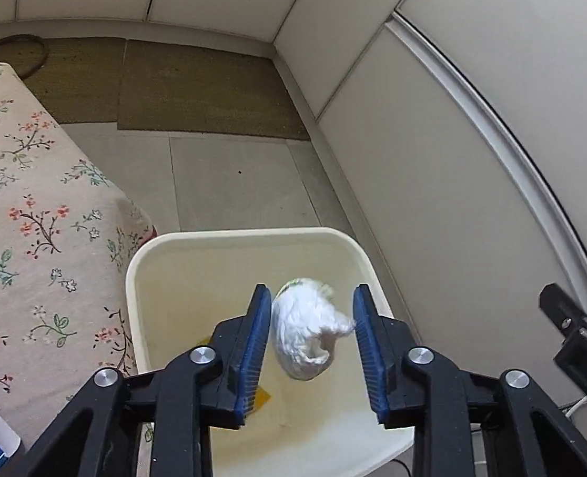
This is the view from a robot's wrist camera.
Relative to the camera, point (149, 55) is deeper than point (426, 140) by 25.0 centimetres.
